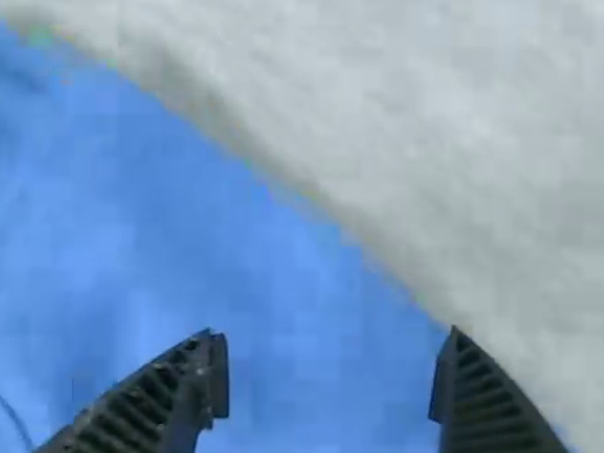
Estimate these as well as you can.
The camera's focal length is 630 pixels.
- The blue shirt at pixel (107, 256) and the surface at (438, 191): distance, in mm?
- Approx. 100 millimetres.
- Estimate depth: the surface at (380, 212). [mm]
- Approx. 185 millimetres.
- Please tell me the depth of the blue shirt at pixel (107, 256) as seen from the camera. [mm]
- Approx. 187 millimetres.
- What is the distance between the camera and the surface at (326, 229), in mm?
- Approx. 186 millimetres.
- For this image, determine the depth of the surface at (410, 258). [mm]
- Approx. 190 millimetres.
